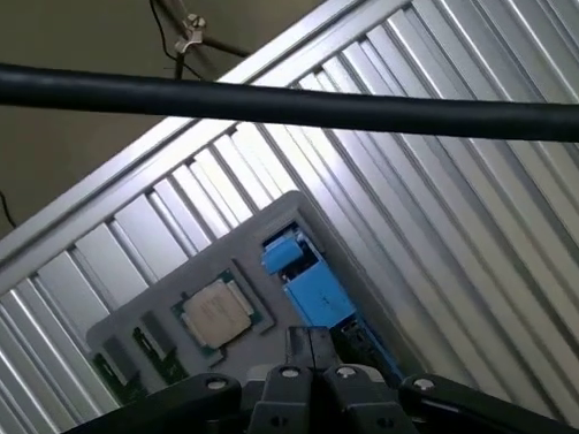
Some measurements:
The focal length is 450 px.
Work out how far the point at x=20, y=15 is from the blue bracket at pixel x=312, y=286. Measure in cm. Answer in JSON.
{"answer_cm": 140.4}
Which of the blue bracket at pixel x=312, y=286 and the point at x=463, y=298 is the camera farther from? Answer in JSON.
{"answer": "point at x=463, y=298"}
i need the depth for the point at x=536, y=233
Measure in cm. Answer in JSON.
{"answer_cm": 34.6}
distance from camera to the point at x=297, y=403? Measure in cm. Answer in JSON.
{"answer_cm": 9.4}
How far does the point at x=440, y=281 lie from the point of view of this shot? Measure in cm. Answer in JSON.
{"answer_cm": 35.0}
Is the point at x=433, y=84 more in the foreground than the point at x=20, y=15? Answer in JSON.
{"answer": true}
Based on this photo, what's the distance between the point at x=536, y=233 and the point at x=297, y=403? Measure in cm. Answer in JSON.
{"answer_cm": 31.4}
